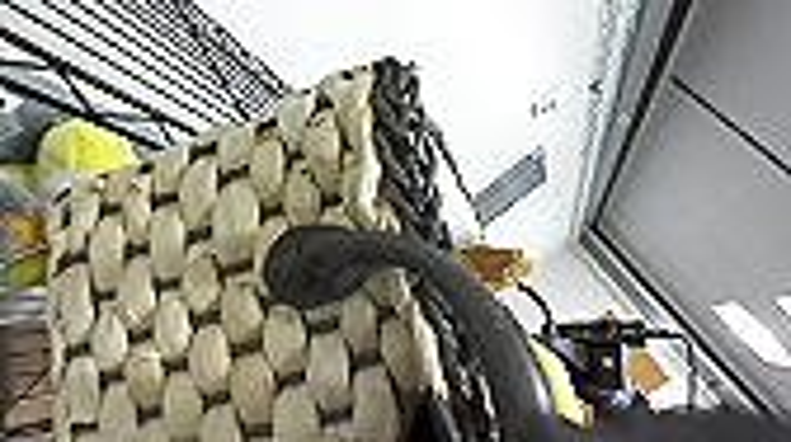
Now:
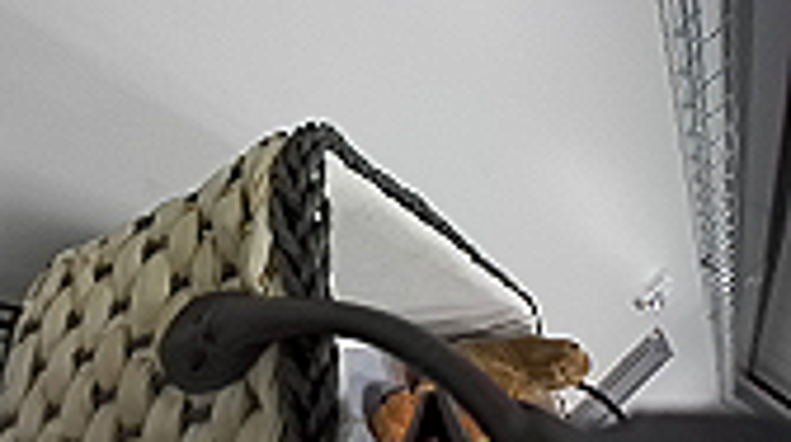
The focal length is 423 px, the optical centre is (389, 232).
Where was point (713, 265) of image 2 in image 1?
[601, 91]
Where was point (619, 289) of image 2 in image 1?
[523, 88]
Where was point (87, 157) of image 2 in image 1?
out of view
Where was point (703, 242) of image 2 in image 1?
[600, 63]
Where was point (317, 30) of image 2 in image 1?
out of view
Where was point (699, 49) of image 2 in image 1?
out of view
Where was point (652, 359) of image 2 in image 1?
[525, 181]
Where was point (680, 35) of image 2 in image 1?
out of view
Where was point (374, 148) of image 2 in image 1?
out of view
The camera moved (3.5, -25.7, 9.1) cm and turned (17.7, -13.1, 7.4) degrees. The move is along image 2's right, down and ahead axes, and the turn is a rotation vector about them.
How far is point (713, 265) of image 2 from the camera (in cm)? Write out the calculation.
Same point in image 1: (601, 91)
Lens distortion: small
Without the rotation = (601, 91) rotated by (-17.7, 13.1, -7.4) degrees = (705, 182)
Shift in y = 182 - 265 = -83 px
Pixels from centre = 182 - 232 = -50 px
Depth = (focal length * move down - pixels from centre * move ahead) / shift = (423 * (-25.7) - (-50) * 9.1) / (-83) = (-10871.1 - (-455)) / (-83) = -10416.1 / (-83) = 125.5 cm
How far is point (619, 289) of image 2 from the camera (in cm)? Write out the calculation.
Same point in image 1: (523, 88)
Lens distortion: small
Without the rotation = (523, 88) rotated by (-17.7, 13.1, -7.4) degrees = (614, 194)
Shift in y = 194 - 289 = -95 px
Pixels from centre = 194 - 232 = -38 px
Depth = (focal length * move down - pixels from centre * move ahead) / shift = (423 * (-25.7) - (-38) * 9.1) / (-95) = (-10871.1 - (-345.8)) / (-95) = -10525.3 / (-95) = 110.8 cm
